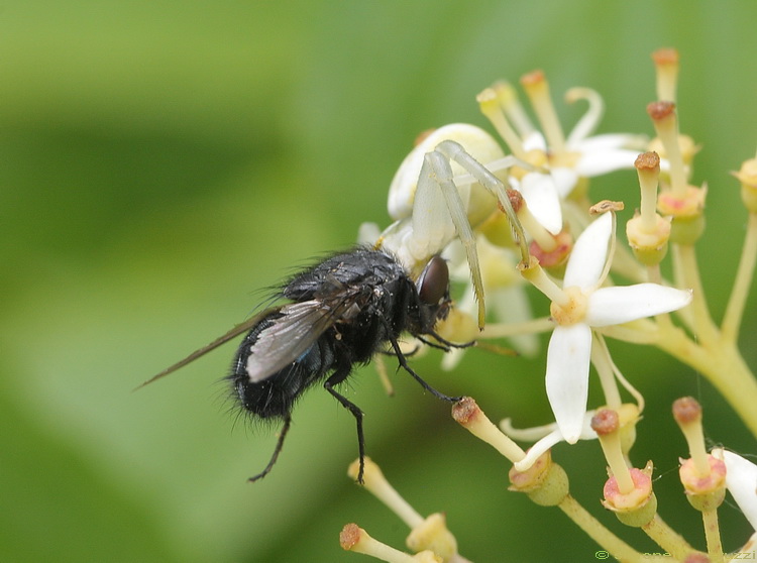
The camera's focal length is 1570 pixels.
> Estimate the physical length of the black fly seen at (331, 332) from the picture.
0.011 m.
